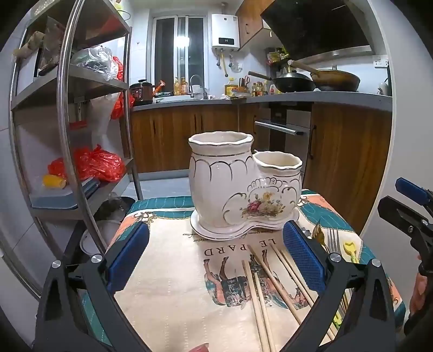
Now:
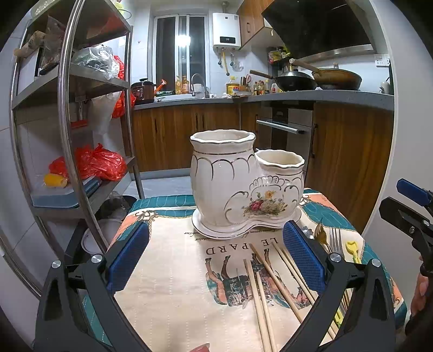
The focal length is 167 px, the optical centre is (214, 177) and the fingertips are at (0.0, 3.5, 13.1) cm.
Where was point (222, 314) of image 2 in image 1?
[221, 314]
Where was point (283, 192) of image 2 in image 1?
[281, 194]
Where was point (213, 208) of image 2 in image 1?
[211, 209]
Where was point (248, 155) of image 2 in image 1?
[246, 157]
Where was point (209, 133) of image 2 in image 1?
[207, 135]
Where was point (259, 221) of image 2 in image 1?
[257, 222]
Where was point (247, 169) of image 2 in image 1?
[245, 170]
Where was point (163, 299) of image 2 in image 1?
[161, 299]
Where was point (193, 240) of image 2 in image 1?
[191, 241]
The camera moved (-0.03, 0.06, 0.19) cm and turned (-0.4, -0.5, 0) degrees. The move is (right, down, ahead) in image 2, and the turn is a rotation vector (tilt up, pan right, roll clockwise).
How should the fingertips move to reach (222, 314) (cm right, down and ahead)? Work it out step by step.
In image 1: (221, 314)
Lens distortion: too large to triangulate
Depth by eye ~ 13.1 cm
Right of the camera ~ 0.8 cm
Down from the camera ~ 14.3 cm
Offset = (right, down, depth) - fingertips = (0.8, 14.3, 13.1) - (0.0, 3.5, 13.1) = (0.8, 10.8, 0.0) cm
Between the fingers? no
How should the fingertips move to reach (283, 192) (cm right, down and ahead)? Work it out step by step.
In image 1: (281, 194)
Lens distortion: small
Without the rotation = (281, 194) rotated by (0.4, 0.5, 0) degrees = (283, 193)
Parallax in y = 193 - 192 = 1 px, too small to triangulate
Depth by eye ~ 21.0 cm
Right of the camera ~ 9.3 cm
Down from the camera ~ 2.0 cm
Offset = (right, down, depth) - fingertips = (9.3, 2.0, 21.0) - (0.0, 3.5, 13.1) = (9.3, -1.5, 7.9) cm
Between the fingers? no
